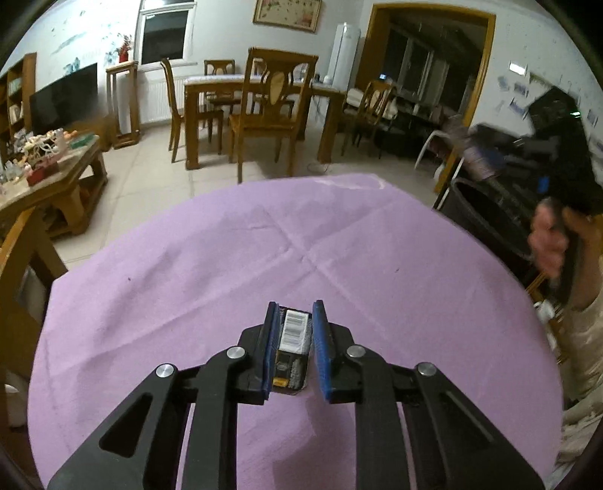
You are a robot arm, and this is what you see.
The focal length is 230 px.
pixel (235, 295) distance to camera:
16.5cm.
pixel (423, 169) distance to camera:
294.4cm.
pixel (141, 230) distance to camera:
19.1cm.
pixel (483, 237) distance to camera:
31.7cm.
pixel (324, 219) distance to camera:
24.8cm.
pixel (207, 171) distance to camera:
183.7cm.
pixel (437, 266) depth estimate:
22.7cm.
